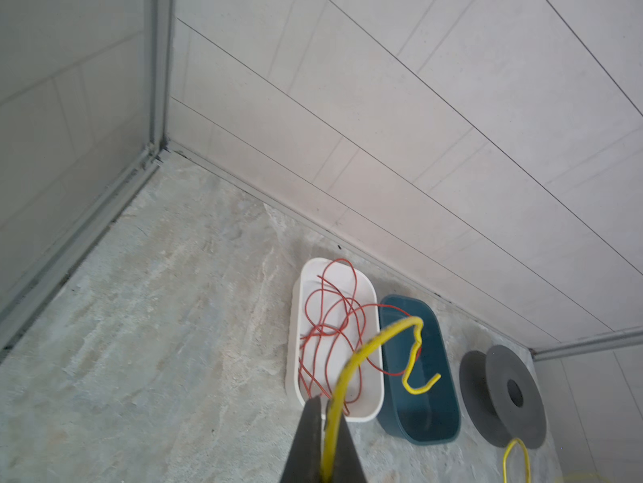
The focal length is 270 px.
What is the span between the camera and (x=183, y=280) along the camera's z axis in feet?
1.37

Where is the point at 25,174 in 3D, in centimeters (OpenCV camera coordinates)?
(-34.1, -7.2, 30.8)

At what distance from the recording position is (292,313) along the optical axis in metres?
0.46

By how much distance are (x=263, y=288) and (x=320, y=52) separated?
35.8cm

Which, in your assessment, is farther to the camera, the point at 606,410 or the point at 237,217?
the point at 606,410

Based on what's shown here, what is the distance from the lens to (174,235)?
1.457 feet

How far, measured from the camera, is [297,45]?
15.88 inches

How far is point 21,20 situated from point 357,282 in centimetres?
51.7

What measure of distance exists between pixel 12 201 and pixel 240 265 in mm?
285

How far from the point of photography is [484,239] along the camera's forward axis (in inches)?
23.48

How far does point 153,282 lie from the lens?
395 mm

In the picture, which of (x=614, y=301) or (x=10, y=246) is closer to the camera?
(x=10, y=246)

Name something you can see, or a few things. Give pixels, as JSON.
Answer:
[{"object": "cable", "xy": [361, 355]}]

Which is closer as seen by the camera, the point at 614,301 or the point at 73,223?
the point at 73,223

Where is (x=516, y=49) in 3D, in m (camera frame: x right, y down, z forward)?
(0.248, -0.228, 0.363)

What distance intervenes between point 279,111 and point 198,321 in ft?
1.15

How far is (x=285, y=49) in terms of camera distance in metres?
0.41

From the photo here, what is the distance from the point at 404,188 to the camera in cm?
54.1
